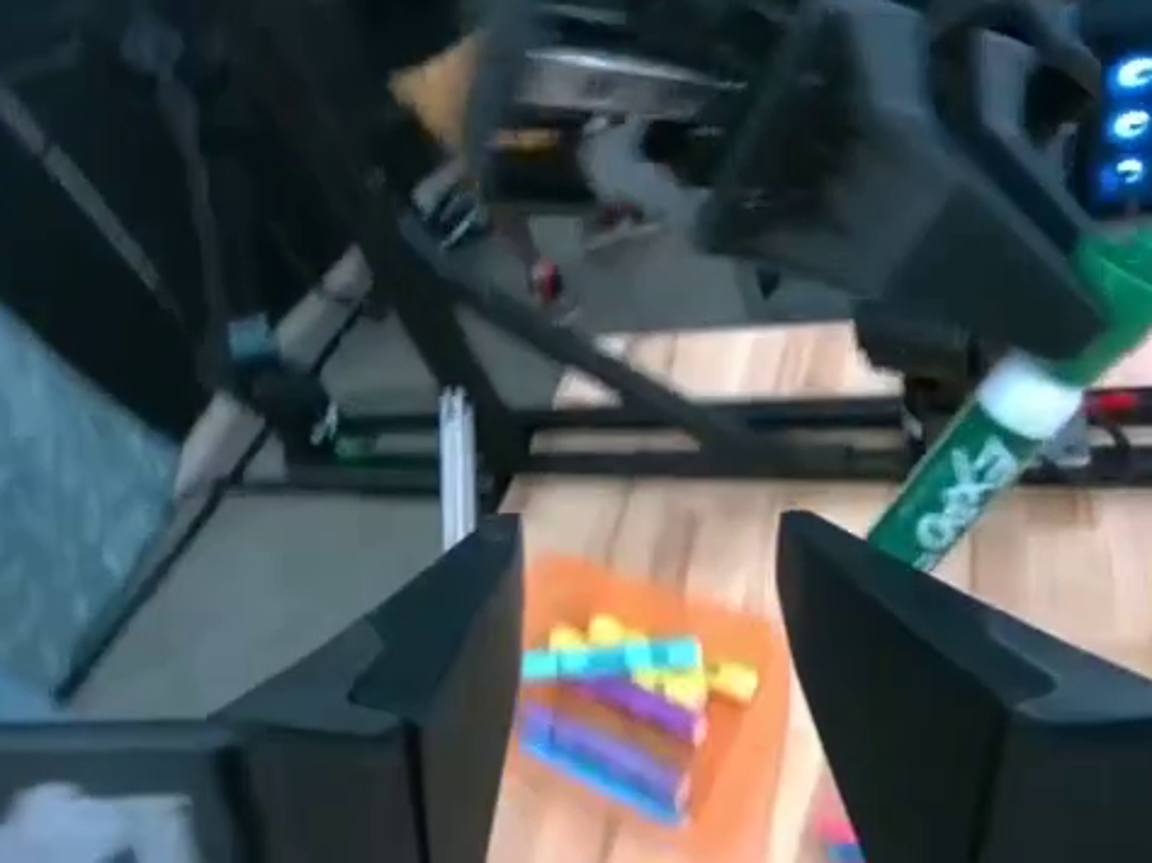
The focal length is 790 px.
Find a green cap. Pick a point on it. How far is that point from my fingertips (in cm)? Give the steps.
Where the fingertips would meet: at (665, 554), depth ≈ 10.9 cm
Green cap: at (1126, 268), depth ≈ 14.2 cm
Ahead = object depth - fingertip depth = 14.2 - 10.9 = 3.3 cm
Right of the fingertips ≈ 8.7 cm
Down from the fingertips ≈ -4.6 cm
Distance = √(ahead² + right² + down²) = √(3.3² + 8.7² + (-4.6)²) = 10.4 cm
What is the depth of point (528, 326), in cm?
57.6
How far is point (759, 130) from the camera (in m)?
0.154
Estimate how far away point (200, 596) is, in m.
2.053
